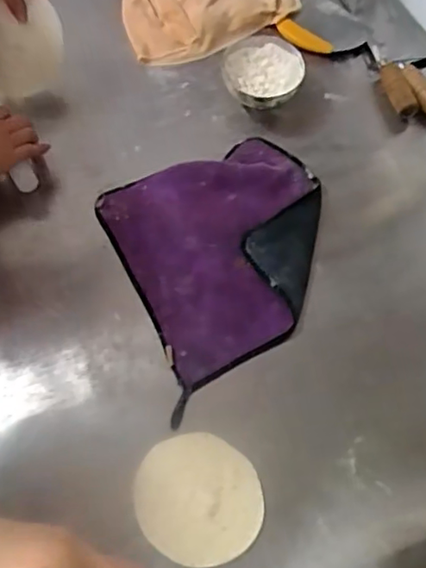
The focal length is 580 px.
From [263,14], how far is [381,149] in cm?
27.5

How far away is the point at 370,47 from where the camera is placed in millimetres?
905

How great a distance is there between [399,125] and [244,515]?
1.935ft

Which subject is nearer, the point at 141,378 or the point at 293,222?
the point at 141,378

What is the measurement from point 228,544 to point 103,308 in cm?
31.0

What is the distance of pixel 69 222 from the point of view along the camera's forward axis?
786 mm

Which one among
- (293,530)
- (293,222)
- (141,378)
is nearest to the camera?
(293,530)

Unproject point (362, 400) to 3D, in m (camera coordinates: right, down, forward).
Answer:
(0.173, 0.135, 0.675)

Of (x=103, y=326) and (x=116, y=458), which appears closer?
(x=116, y=458)

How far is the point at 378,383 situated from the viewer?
2.264 ft

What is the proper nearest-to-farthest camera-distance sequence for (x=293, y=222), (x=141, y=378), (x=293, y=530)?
(x=293, y=530) < (x=141, y=378) < (x=293, y=222)

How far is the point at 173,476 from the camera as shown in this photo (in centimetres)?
62.8

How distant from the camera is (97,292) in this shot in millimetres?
738

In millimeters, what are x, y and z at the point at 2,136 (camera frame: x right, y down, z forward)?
(-263, -183, 727)

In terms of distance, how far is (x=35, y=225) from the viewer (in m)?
0.79

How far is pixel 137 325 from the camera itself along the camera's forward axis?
2.320 ft

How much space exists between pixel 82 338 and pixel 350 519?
367 mm

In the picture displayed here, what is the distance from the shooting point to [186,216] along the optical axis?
767 millimetres

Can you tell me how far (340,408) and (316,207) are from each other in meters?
0.27

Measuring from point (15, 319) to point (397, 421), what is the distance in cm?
47.6

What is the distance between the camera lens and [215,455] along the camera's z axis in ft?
2.09

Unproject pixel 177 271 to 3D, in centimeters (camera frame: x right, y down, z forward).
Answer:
(-4.5, -1.6, 73.4)
